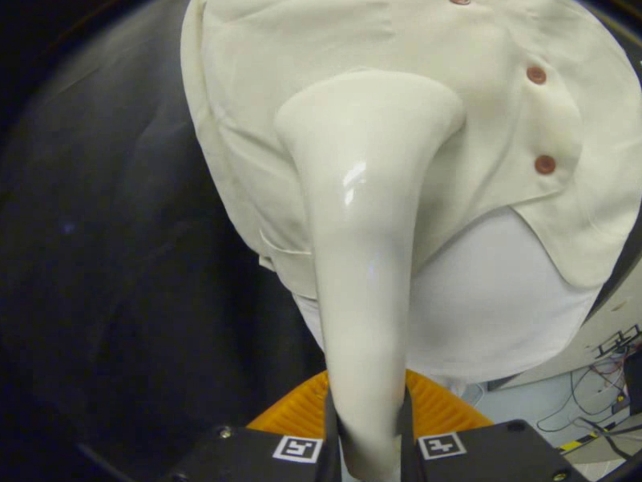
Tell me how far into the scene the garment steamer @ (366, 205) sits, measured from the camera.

about 0.100 metres

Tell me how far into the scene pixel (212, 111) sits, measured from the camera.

about 0.184 metres

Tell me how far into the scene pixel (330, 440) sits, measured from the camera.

about 0.068 metres

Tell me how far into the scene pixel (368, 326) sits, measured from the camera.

about 0.093 metres

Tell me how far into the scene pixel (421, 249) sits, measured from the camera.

about 0.184 metres

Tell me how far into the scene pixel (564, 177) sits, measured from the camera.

about 0.112 metres

